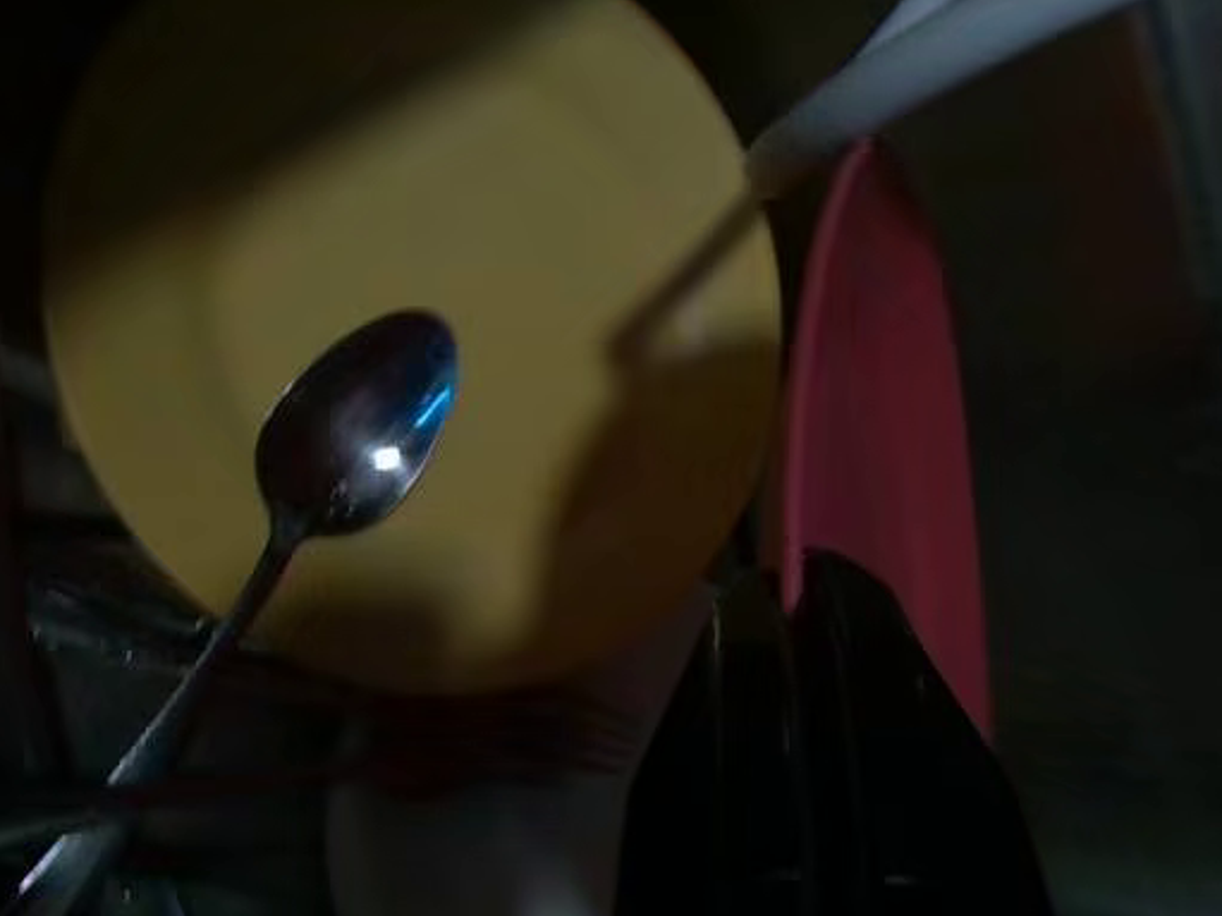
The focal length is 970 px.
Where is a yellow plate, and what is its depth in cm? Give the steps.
Position in the image: (400, 266)
Endpoints: (44, 300), (778, 300)
Size in pixels = 778 - 44 = 734 px
True size ≈ 16.8 cm
Distance from the camera = focal length * true size / size in pixels = 970 * 16.8 / 734 = 22.2 cm
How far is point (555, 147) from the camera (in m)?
0.248
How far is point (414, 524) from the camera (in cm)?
23.1
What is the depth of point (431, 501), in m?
0.232
